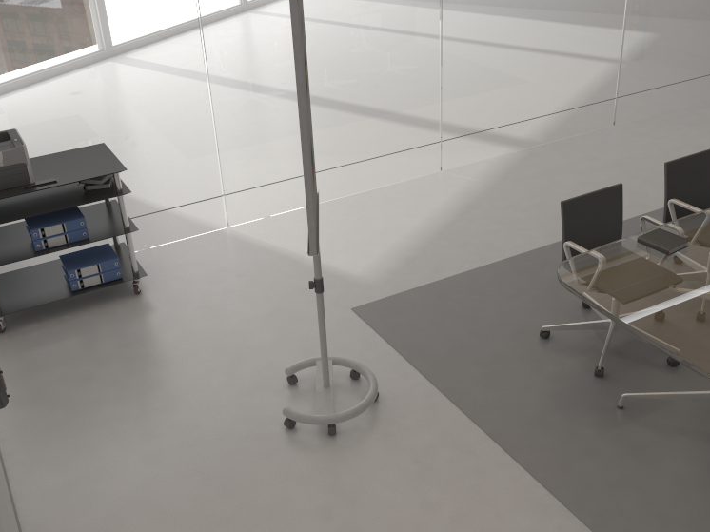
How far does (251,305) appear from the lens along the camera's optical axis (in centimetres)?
523

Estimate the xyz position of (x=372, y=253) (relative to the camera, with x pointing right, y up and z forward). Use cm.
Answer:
(12, 8, 576)

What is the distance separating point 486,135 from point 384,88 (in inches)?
44.6

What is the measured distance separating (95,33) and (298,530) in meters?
3.35

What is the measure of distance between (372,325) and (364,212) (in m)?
1.58

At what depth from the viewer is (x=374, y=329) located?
16.1ft

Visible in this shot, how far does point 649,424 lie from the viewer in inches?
160

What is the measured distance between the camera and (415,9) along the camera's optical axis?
626 centimetres

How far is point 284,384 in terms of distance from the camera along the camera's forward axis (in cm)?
449

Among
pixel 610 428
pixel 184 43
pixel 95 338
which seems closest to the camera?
pixel 610 428

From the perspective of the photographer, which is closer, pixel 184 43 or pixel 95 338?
pixel 95 338

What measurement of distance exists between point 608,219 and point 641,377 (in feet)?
2.85

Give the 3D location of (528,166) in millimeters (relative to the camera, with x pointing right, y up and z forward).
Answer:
(1430, 822, 6992)

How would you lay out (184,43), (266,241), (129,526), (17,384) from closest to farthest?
(129,526), (17,384), (184,43), (266,241)

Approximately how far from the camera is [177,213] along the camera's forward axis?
599 centimetres

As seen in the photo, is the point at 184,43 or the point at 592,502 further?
the point at 184,43

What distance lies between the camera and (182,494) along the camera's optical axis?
3.79m

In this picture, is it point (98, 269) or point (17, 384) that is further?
point (98, 269)

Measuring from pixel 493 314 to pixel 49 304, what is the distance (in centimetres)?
279

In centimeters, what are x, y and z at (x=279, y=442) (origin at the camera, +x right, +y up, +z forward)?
(-37, -85, 408)

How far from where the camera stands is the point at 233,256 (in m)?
5.82

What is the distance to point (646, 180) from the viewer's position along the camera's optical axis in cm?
662

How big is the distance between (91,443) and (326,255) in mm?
2195
